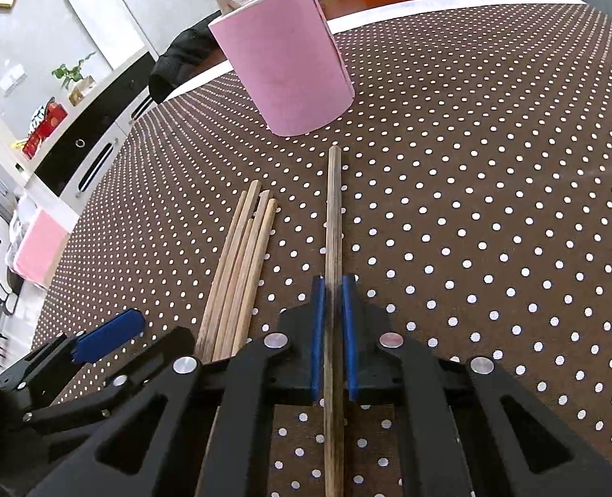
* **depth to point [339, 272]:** 13.5 centimeters
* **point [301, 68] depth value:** 17.1 centimeters
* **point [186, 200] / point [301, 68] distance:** 14.3 centimeters
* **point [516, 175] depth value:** 11.8 centimeters
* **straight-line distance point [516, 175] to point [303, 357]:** 13.3 centimeters
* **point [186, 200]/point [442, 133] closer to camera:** Point [442, 133]
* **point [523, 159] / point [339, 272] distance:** 11.6 centimeters
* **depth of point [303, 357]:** 7.9 centimeters
